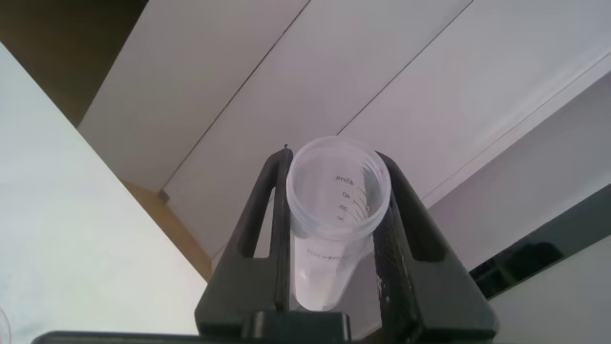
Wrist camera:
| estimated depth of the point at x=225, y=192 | 130.7 centimetres |
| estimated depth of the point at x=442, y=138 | 82.6 centimetres |
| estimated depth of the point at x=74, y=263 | 31.6 centimetres |
